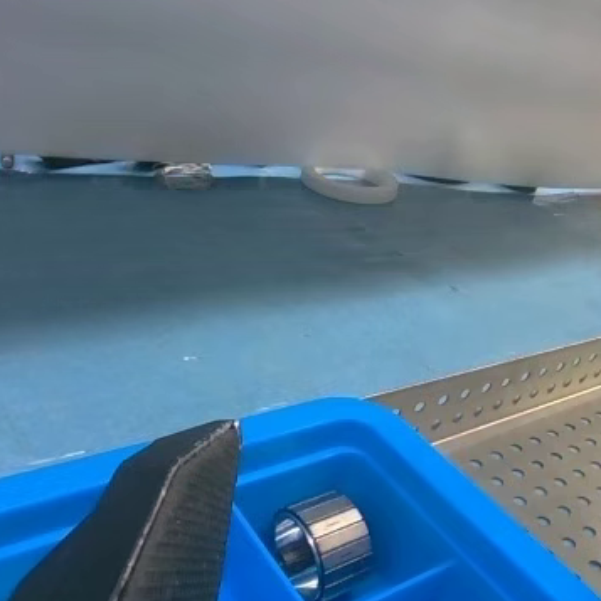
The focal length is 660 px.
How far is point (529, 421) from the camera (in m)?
0.35
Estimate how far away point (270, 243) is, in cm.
49.5
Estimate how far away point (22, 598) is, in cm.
6.4
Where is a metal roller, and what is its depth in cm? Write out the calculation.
Position in the image: (322, 531)
Endpoints: (301, 502), (347, 592)
Apparent size = sqrt((347 - 301)^2 + (592 - 502)^2) = 101 px
Physical size: about 3.3 cm
Depth = focal length * physical size / apparent size = 660 * 3.3 / 101 = 21.6 cm
